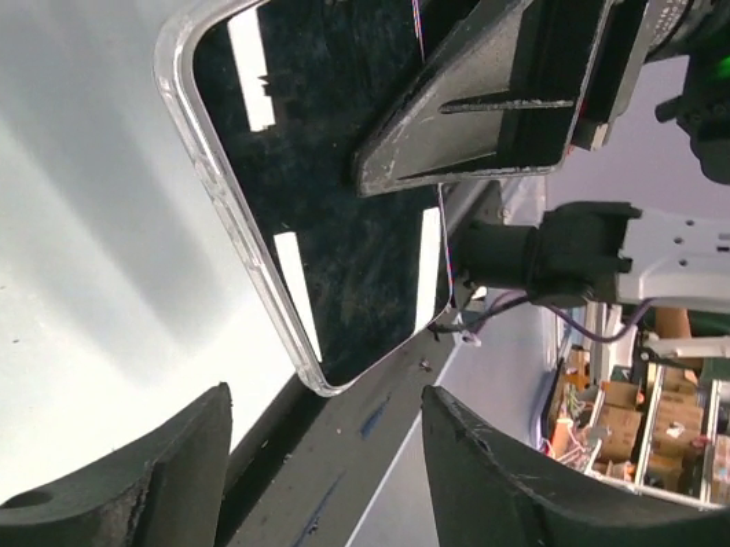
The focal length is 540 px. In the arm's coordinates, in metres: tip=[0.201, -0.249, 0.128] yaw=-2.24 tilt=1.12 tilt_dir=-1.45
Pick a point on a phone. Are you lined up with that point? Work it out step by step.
Phone: at (278, 85)
Going straight down, the gripper lands at: (80, 347)
Error right in the image ≈ 0.002 m
Error up in the image ≈ 0.084 m
Image right, in the arm's axes = (cos(yaw), sin(yaw)) = (cos(-2.24), sin(-2.24)) = (-0.620, -0.784)
Image up, in the arm's axes = (-sin(yaw), cos(yaw)) = (0.784, -0.620)
Move = error right × image right + error up × image up = 0.002 × (-0.620, -0.784) + 0.084 × (0.784, -0.620) = (0.065, -0.054) m
Target = tip + move = (0.201, -0.249) + (0.065, -0.054) = (0.266, -0.303) m
Length of the move = √(0.065² + (-0.054)²) = 0.085 m
Lined up (within 0.02 m)? 0.085 ≥ 0.02, so no
